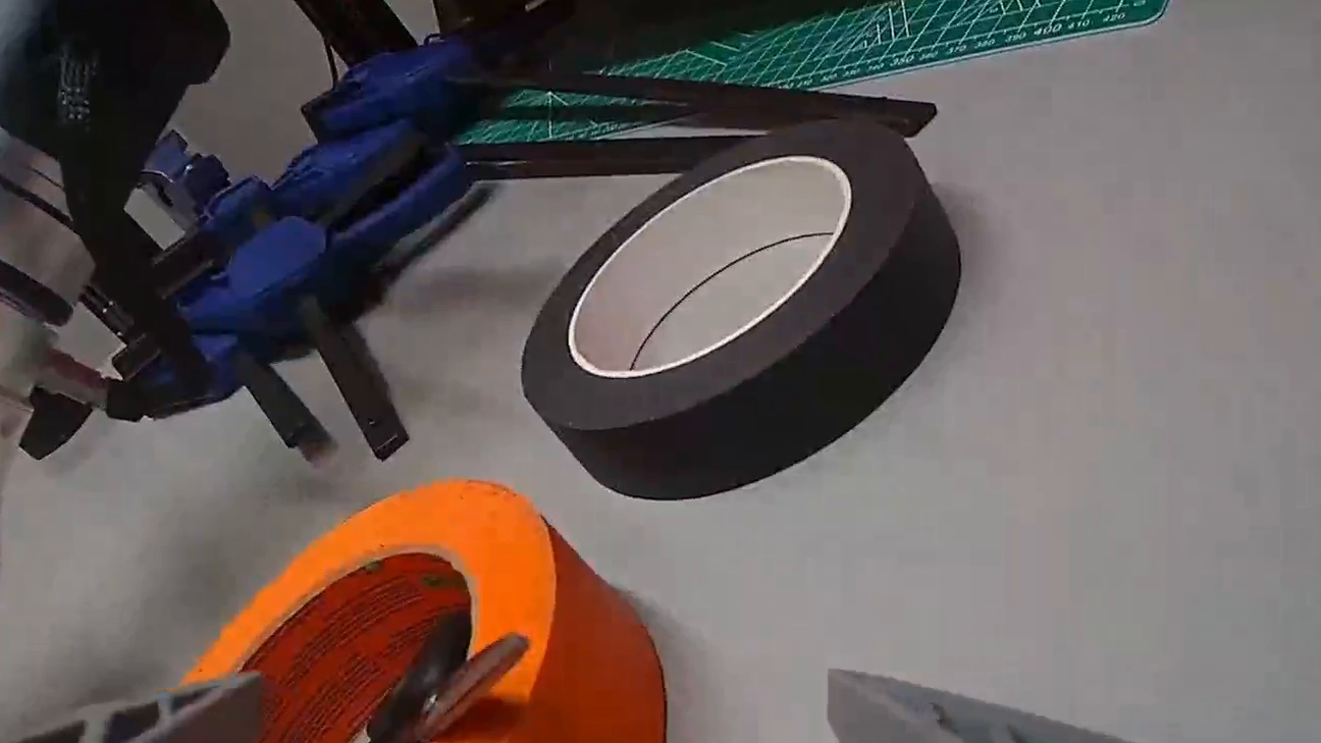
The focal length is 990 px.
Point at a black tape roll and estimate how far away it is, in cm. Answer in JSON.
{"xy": [685, 395], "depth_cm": 20.9}
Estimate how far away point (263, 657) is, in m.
0.223
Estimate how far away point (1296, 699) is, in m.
0.118
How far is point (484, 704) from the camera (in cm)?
15.9
